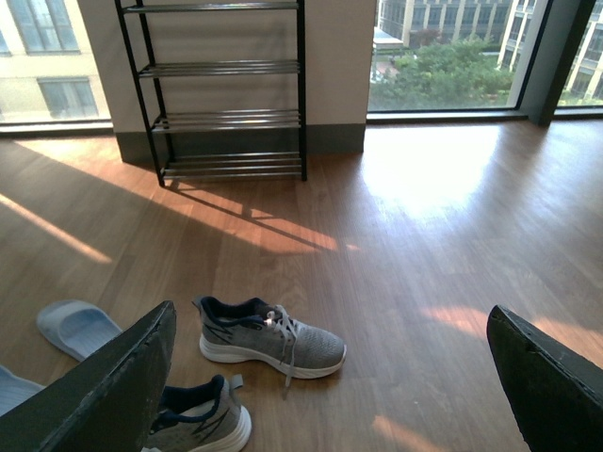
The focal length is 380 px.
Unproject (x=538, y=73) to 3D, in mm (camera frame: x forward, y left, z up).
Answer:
(1610, -1025, 679)

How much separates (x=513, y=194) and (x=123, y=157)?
135.7cm

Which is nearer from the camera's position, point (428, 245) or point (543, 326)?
point (543, 326)

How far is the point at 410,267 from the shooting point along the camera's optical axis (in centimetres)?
88.0

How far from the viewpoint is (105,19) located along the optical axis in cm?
113.5

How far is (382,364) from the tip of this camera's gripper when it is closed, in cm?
61.9

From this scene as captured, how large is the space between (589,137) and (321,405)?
1.72 metres

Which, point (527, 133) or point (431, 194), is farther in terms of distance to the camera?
point (527, 133)

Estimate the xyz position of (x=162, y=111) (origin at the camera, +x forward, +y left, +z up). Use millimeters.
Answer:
(1282, 479, 409)

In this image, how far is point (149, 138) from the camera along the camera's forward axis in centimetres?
122.1

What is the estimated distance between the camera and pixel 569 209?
110.8 centimetres

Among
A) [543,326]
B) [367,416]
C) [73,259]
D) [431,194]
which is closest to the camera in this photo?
[367,416]

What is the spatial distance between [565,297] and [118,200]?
1.20m

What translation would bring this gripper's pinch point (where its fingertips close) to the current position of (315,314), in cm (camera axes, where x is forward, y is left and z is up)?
(66.2, -1.9, -14.9)

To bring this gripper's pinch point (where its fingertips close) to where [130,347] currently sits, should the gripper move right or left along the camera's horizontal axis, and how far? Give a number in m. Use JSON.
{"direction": "left", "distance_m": 0.044}

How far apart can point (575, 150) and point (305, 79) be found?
112.2cm

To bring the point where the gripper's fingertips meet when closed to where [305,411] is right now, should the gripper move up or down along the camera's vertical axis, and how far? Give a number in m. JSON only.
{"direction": "down", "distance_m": 0.268}

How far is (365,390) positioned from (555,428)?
59.9 centimetres

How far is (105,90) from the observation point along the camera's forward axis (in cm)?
126.2

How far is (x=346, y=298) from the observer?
0.80 meters

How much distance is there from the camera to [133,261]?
0.90 meters

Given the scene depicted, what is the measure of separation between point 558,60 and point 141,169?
1.68m

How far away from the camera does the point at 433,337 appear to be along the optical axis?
711 mm

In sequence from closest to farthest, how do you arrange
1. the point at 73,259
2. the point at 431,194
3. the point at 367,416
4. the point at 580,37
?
the point at 367,416 < the point at 73,259 < the point at 431,194 < the point at 580,37

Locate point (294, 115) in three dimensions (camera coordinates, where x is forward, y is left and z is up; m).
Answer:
(1.317, 0.027, 0.404)

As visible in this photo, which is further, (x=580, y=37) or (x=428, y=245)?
(x=580, y=37)

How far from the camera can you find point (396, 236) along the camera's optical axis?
38.80 inches
